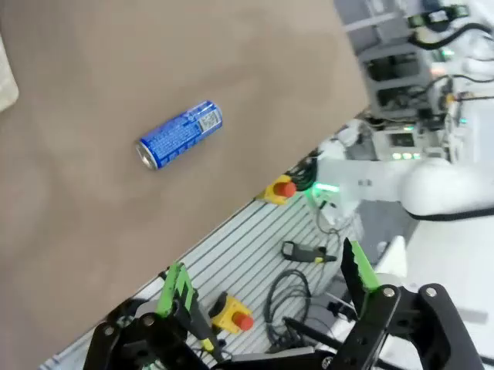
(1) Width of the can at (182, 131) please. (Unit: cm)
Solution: 5.0cm
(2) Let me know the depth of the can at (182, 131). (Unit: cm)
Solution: 38.5cm
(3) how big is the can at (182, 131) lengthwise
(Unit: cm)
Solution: 14.1cm
